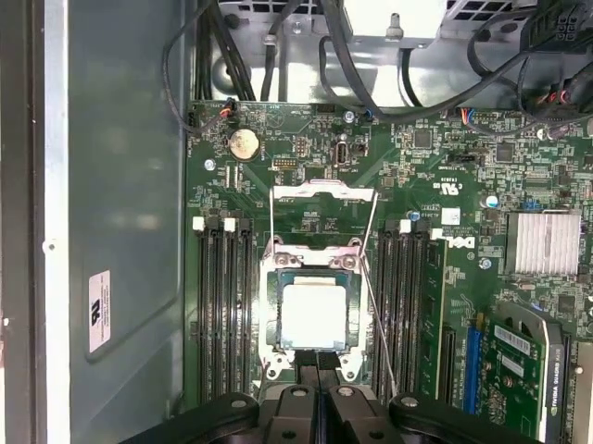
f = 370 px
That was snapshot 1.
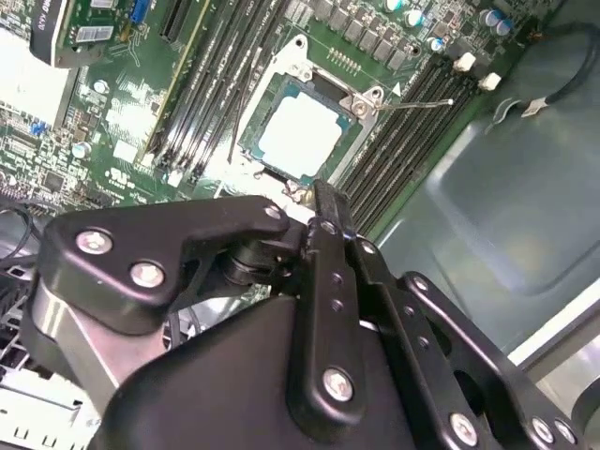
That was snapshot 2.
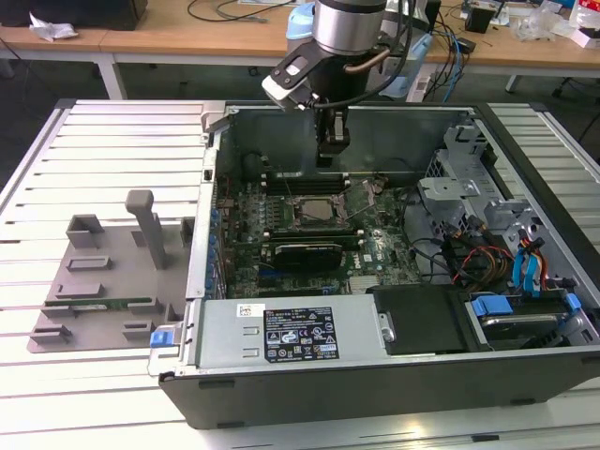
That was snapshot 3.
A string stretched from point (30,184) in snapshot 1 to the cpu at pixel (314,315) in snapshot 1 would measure 18.8 centimeters.
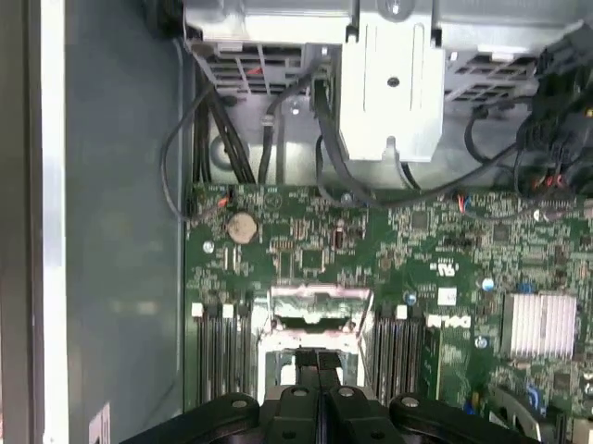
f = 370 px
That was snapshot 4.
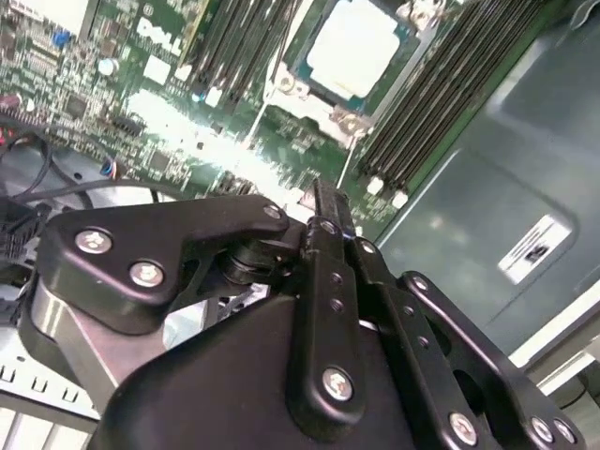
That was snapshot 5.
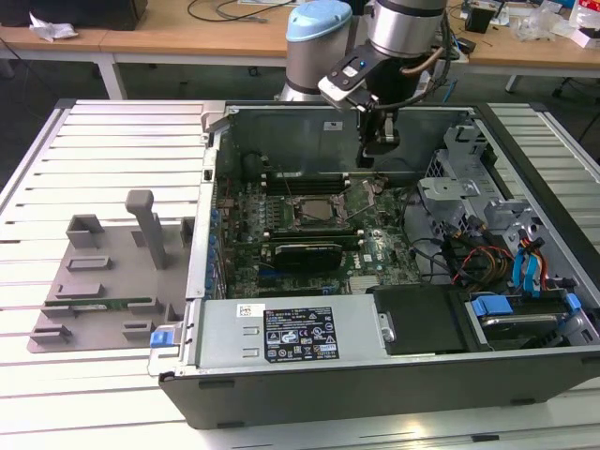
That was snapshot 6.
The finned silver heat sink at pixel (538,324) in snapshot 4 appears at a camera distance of 25.5 centimeters.
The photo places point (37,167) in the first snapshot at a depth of 10.6 centimeters.
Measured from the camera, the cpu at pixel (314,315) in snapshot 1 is 25.4 centimeters away.
